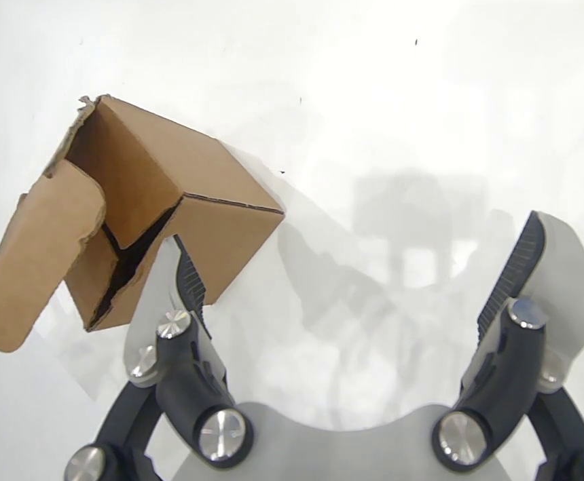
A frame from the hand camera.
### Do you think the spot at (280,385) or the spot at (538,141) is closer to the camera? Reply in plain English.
Should be the spot at (538,141).

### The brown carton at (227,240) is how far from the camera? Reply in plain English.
It's roughly 7.0 in from the lens.

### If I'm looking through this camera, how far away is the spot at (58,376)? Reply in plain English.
It's 11.3 in away.

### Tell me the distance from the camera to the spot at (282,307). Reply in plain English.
8.0 in.

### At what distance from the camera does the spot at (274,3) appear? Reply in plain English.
About 8.5 in from the camera.

